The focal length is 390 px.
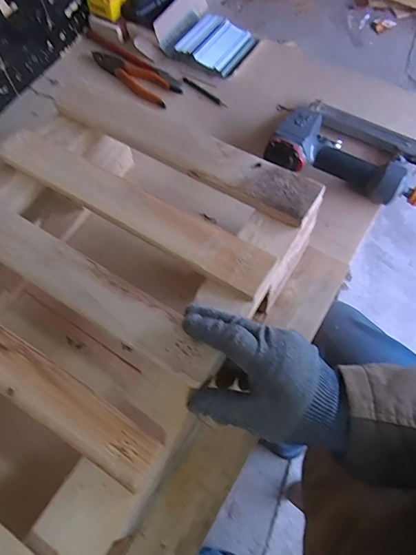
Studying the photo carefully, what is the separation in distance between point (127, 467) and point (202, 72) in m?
0.633

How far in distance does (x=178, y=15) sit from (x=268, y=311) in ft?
1.899

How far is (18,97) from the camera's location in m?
0.685

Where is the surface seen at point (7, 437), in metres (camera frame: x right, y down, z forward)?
(-0.235, 0.188, 0.464)

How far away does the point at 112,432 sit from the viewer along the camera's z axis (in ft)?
1.057

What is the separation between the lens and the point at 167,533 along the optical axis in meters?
0.388

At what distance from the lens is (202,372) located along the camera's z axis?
343mm

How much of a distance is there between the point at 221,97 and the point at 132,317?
46.3cm

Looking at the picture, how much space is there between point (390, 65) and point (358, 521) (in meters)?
1.515

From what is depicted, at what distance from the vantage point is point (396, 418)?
0.310m

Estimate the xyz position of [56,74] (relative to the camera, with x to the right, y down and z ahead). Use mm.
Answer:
(-269, -361, 704)

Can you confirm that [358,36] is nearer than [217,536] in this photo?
No

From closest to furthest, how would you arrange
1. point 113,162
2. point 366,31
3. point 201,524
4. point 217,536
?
point 201,524, point 113,162, point 217,536, point 366,31

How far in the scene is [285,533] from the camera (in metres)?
0.899

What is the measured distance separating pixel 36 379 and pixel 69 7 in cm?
66.3

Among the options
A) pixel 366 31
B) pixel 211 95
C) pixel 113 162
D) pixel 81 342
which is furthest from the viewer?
pixel 366 31

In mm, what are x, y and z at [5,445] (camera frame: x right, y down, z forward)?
(-235, 196, 459)

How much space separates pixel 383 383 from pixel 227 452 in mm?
184

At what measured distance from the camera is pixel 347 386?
330mm

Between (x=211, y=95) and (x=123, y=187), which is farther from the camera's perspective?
(x=211, y=95)

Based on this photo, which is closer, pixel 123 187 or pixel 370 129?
pixel 123 187

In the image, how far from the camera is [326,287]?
0.504 m

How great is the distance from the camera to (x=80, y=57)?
0.710m
